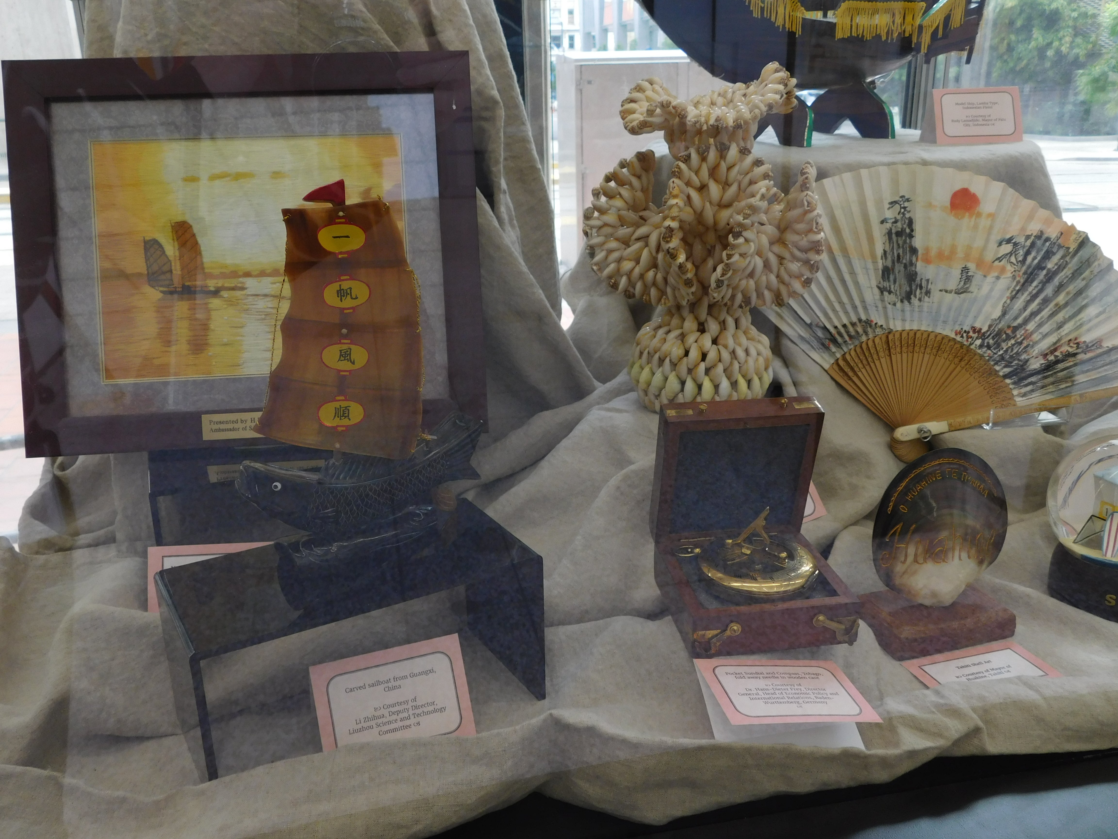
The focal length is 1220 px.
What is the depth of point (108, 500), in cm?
73.3
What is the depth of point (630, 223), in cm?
82.1
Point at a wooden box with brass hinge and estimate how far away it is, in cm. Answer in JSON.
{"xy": [743, 528], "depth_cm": 76.1}
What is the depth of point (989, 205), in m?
0.86
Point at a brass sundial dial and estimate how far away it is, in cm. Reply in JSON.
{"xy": [755, 563], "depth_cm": 72.4}
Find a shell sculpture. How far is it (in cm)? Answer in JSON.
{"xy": [703, 241], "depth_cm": 79.6}
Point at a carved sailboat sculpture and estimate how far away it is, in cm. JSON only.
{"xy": [348, 333], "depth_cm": 64.1}
